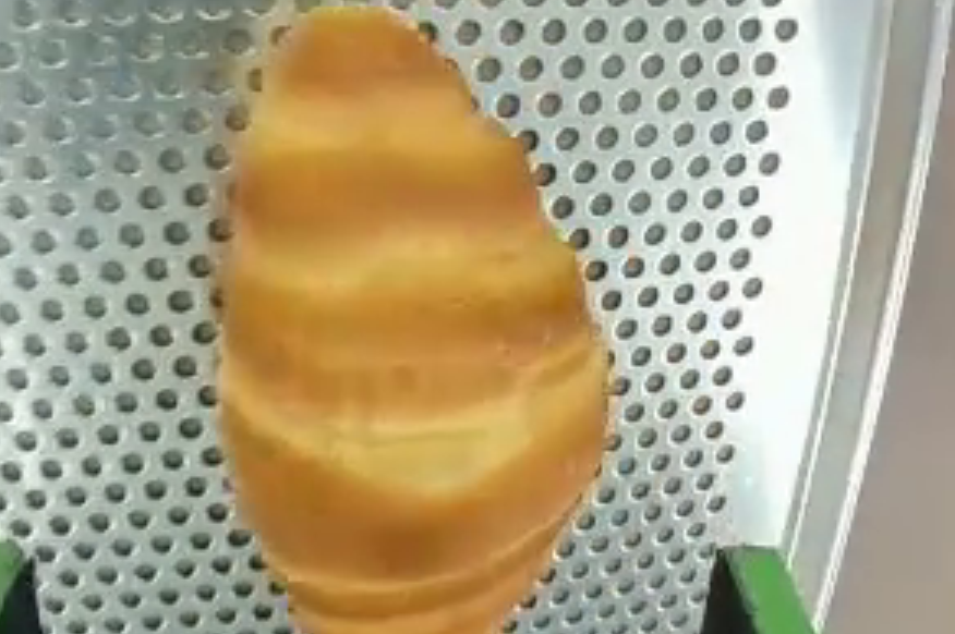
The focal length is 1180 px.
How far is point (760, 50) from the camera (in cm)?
22.0
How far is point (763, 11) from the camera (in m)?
0.217
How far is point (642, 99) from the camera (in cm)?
22.0
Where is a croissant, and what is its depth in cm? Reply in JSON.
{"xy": [407, 351], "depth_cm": 18.0}
